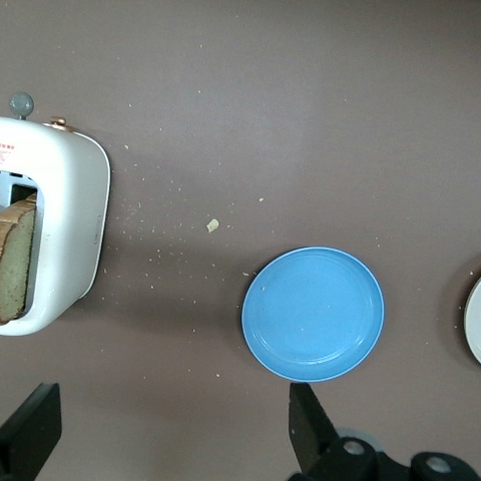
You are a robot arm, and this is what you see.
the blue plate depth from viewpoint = 0.553 meters.
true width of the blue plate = 0.196 meters.
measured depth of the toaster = 0.367 meters.
